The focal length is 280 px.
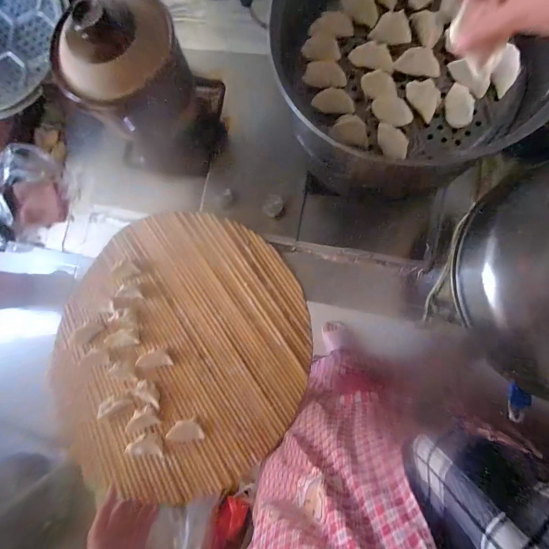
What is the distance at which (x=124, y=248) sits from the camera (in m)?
0.592

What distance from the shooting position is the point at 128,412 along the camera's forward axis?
50.4 centimetres

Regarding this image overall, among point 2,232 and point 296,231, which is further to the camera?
point 2,232

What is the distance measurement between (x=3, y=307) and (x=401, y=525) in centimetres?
234.1

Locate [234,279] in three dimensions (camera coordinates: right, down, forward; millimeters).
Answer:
(-77, 11, 548)

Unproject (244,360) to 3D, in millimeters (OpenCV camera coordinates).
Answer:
(-56, 161, 527)

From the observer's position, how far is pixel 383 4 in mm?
407

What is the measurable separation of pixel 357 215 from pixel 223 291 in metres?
0.296

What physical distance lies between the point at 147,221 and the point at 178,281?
142 mm

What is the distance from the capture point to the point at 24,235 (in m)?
0.647

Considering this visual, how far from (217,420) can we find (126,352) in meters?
0.218

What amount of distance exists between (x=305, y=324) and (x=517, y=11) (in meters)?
0.451

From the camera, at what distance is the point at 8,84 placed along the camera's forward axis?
573 mm

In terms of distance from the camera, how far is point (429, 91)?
37.6 cm

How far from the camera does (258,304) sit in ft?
1.769

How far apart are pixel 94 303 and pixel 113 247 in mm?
124

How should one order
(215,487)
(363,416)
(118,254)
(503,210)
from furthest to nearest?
(118,254) > (215,487) > (363,416) > (503,210)

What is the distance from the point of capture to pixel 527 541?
0.502 ft

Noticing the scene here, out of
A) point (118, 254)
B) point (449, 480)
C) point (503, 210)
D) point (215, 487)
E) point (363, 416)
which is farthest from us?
point (118, 254)

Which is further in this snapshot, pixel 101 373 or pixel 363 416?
pixel 101 373

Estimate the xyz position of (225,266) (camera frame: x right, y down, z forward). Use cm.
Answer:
(-9.7, -1.6, 55.2)

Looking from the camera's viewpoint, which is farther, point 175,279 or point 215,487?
point 175,279

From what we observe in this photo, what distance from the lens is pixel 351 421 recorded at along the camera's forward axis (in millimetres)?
394
